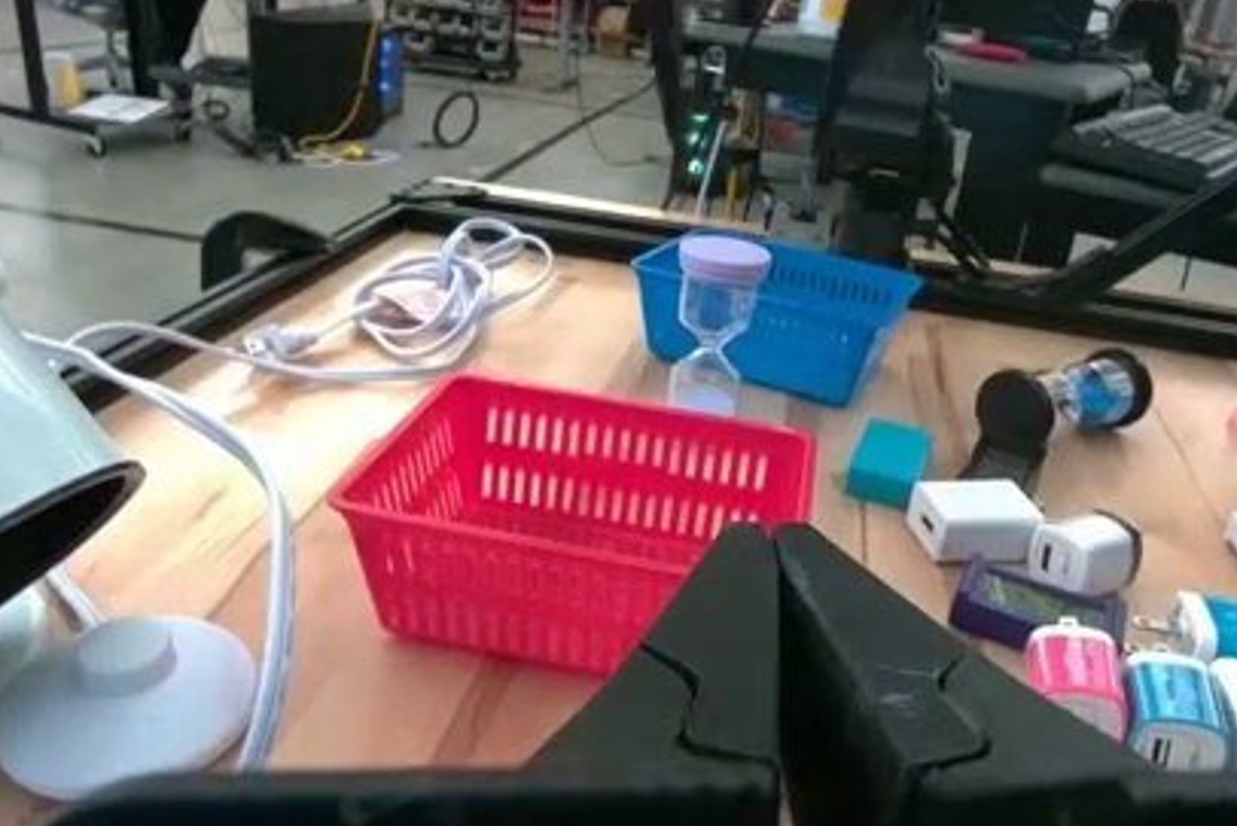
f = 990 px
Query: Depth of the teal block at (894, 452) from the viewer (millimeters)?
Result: Maybe 481 mm.
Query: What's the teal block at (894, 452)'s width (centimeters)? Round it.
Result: Around 4 cm across.
